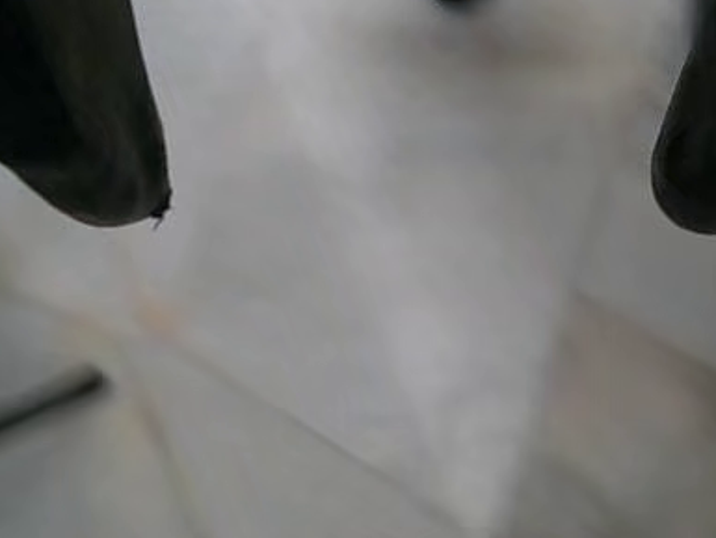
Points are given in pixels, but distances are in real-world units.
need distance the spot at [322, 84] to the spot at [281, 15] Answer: about 60 millimeters
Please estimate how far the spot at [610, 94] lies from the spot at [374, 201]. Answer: about 195 millimeters
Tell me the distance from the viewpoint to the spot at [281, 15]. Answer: about 566 millimeters
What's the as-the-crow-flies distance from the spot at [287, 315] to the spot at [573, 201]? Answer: about 236 millimeters
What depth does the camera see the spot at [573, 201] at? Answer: about 554 millimeters
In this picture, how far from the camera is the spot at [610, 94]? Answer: about 544 millimeters
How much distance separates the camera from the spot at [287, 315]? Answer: about 580 millimeters
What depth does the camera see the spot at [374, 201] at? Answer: about 569 millimeters
